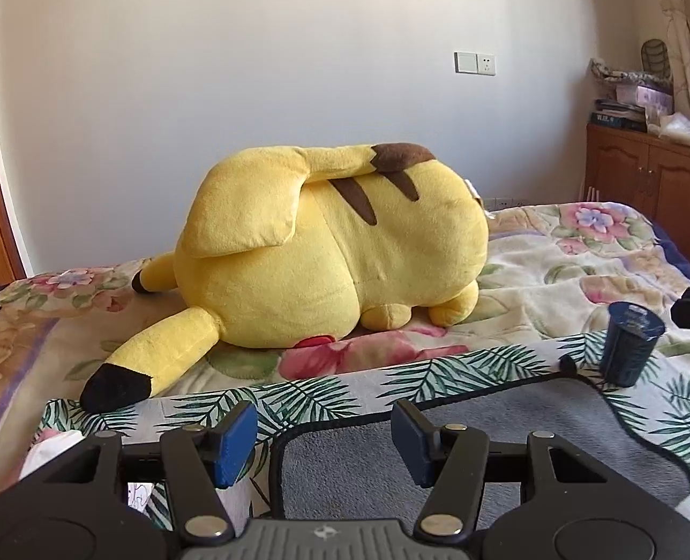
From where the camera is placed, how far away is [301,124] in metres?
1.247

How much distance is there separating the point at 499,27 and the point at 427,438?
5.130ft

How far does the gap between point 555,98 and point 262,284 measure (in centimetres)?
149.9

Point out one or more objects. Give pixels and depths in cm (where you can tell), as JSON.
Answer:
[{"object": "wooden cabinet", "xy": [671, 197]}, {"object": "towel", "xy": [503, 497], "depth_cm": 20.6}, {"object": "floral bedspread", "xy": [564, 267], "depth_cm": 57.1}, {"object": "big yellow plush toy", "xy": [334, 256], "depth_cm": 40.6}, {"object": "small dark blue cylinder", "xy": [631, 342], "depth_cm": 28.0}]

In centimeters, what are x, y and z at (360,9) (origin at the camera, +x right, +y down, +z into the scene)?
(6.3, -90.6, 110.8)

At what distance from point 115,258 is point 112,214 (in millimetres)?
173

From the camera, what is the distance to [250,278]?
374mm

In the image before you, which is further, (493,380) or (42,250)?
(42,250)

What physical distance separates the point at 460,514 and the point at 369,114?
1351 millimetres

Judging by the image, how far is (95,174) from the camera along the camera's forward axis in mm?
1174

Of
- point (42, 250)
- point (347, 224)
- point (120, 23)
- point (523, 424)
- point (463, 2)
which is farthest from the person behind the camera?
point (42, 250)

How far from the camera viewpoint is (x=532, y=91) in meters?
1.289

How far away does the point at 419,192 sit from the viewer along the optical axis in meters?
0.421

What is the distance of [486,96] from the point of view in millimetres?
1284

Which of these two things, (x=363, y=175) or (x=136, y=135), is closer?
(x=363, y=175)

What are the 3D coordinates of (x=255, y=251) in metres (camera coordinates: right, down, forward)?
(-0.084, -0.027, 0.369)

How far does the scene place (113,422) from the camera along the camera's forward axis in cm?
28.1

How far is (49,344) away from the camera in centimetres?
40.2
